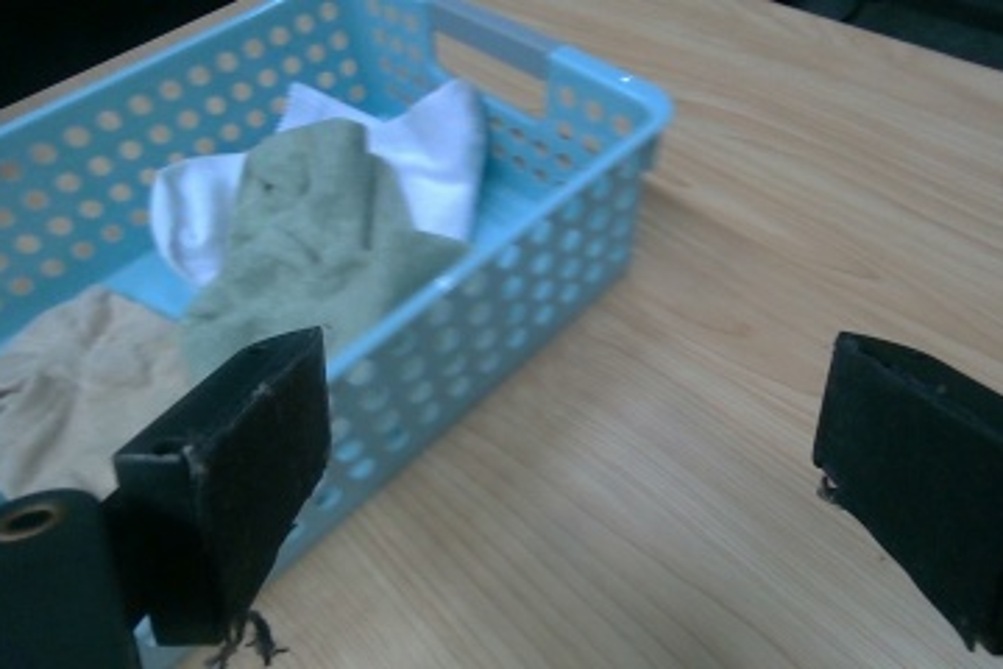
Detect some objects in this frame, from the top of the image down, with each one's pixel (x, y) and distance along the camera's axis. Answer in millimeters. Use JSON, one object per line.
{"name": "white cloth", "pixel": [436, 151], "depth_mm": 285}
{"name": "green cloth", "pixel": [321, 232], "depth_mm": 264}

